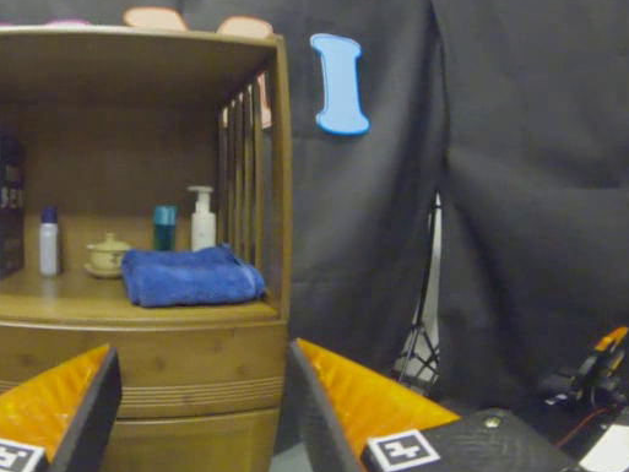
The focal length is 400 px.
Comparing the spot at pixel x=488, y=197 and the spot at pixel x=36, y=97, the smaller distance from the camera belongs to the spot at pixel x=36, y=97.
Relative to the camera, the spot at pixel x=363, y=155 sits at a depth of 102.2 cm.
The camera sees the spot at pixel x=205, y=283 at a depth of 48.0 cm.
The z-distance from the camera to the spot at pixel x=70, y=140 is 64.9 cm.
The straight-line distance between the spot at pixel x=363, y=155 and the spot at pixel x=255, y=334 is 70.4 cm.
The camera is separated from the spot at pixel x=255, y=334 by 45.5 cm.
